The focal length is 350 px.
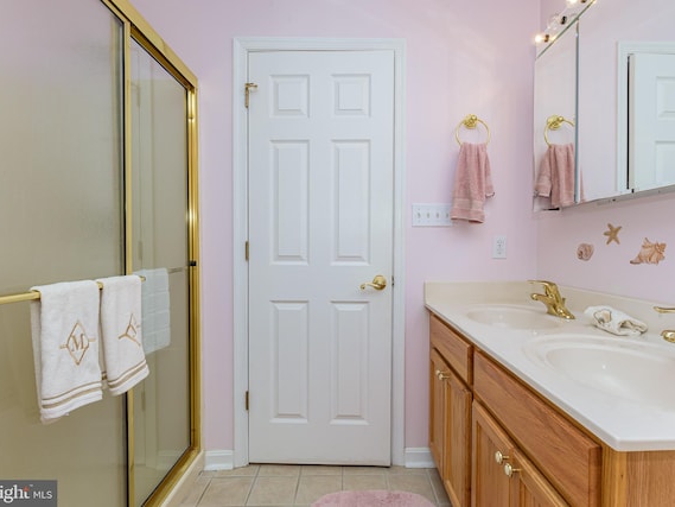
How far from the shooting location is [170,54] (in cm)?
159

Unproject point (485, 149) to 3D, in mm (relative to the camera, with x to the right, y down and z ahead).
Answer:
(760, -533, 1774)

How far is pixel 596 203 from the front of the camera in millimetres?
1402

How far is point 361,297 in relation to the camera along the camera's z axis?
6.06ft

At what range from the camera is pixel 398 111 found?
5.94 feet

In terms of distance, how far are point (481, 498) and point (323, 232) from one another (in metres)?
1.27

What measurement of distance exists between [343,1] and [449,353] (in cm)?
179

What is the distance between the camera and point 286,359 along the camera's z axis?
73.4 inches

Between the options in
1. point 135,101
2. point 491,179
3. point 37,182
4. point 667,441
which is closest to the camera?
point 667,441

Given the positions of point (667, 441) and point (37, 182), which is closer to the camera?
point (667, 441)

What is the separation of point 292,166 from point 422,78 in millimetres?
816

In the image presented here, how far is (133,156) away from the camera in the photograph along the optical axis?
4.47 ft

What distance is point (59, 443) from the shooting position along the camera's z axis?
3.45 feet

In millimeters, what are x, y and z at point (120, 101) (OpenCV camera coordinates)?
(-753, -529, 1274)

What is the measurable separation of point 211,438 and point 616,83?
7.84 feet

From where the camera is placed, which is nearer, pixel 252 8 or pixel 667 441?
pixel 667 441

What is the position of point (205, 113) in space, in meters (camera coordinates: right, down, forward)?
(-0.68, -0.72, 1.86)

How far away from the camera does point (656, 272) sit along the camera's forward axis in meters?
1.14

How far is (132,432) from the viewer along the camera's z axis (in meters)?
1.34

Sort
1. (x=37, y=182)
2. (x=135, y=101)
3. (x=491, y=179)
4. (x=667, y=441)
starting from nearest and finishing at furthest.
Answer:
(x=667, y=441)
(x=37, y=182)
(x=135, y=101)
(x=491, y=179)

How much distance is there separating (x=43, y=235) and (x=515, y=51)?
2.16 metres

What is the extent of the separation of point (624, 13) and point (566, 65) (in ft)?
1.08

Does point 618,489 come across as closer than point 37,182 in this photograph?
Yes
